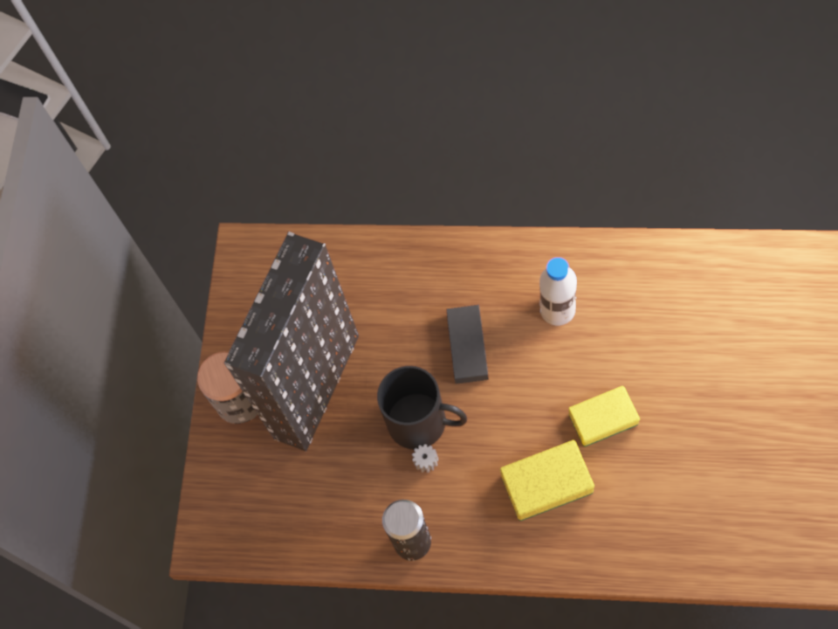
| the surface at <616, 220> range from camera | 2.68 metres |
| the box at <294, 342> range from camera | 1.64 metres |
| the mug at <413, 404> range from camera | 1.85 metres |
| the can at <224, 390> range from camera | 1.77 metres |
